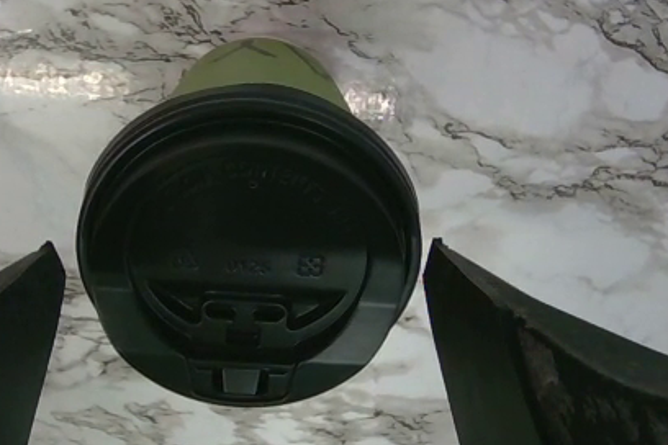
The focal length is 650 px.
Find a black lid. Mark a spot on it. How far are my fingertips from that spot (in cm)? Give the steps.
Where the fingertips would meet: pixel (241, 262), depth ≈ 14.9 cm
Black lid: pixel (251, 223), depth ≈ 15.3 cm
Forward = object depth - fingertip depth = 15.3 - 14.9 = 0.4 cm
Right of the fingertips ≈ 0.2 cm
Down from the fingertips ≈ -0.9 cm
Straight-line distance = √(forward² + right² + down²) = √(0.4² + 0.2² + (-0.9)²) = 1.0 cm
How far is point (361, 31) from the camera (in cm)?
24.9
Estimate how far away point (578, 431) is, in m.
0.077
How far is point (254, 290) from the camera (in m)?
0.163
